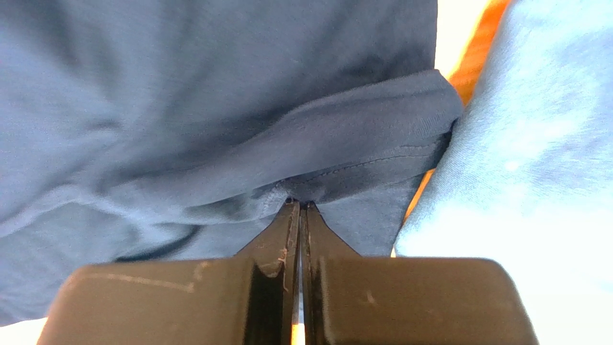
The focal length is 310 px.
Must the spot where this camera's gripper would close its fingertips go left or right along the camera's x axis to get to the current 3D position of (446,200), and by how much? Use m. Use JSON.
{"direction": "right", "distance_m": 0.064}

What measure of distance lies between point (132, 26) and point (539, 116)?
16.0 centimetres

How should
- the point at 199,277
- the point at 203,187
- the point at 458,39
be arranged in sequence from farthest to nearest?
1. the point at 203,187
2. the point at 458,39
3. the point at 199,277

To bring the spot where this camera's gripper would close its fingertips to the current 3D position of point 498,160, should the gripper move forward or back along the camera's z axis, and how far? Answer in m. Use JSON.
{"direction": "back", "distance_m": 0.033}

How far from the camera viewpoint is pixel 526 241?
12.3cm

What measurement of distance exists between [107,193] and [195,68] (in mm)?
85

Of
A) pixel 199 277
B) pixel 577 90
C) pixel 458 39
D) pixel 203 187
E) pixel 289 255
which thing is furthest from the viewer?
pixel 203 187

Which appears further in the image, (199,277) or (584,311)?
(584,311)

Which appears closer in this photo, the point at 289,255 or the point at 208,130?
the point at 289,255

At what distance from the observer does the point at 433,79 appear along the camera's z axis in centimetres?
12.7

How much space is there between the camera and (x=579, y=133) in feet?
0.34

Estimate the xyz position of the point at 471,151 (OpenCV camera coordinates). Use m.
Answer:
(0.067, -0.008, 0.121)

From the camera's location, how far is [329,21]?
0.12 metres

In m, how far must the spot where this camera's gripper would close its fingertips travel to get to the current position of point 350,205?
0.04

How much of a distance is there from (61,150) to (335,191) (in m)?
0.15

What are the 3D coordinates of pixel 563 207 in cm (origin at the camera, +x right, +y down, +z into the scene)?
(9.5, 1.3, 11.2)

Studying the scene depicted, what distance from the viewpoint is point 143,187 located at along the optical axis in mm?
158

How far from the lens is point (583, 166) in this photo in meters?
0.10

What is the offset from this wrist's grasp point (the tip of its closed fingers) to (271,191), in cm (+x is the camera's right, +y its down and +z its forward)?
(-1.5, -0.7, 0.8)

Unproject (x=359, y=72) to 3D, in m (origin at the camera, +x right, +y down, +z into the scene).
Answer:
(0.025, -0.044, 0.136)

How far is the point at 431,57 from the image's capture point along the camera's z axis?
0.424 feet

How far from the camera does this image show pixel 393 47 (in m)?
0.13

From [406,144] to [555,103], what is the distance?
2.09 inches

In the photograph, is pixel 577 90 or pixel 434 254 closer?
pixel 577 90

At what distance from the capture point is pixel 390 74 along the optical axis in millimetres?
136

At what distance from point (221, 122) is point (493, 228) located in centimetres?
13.1

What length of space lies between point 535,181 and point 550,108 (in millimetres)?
27
